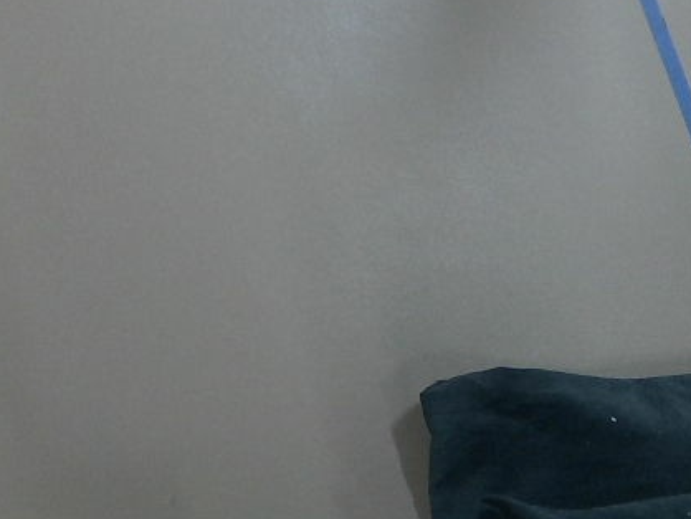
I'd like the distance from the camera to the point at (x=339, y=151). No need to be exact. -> 32 centimetres.
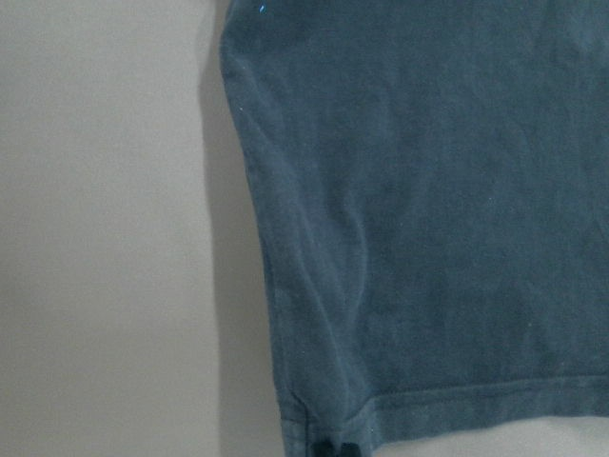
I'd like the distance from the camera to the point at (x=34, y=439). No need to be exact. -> 18 centimetres.
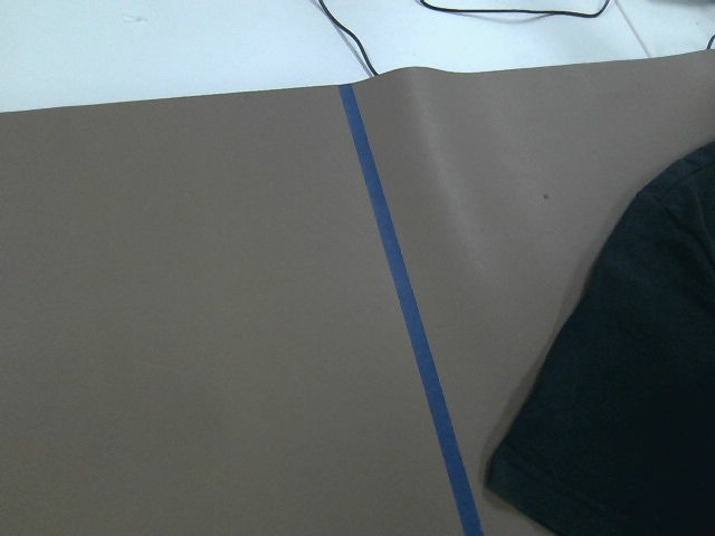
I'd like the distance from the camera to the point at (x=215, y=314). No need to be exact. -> 29 centimetres.
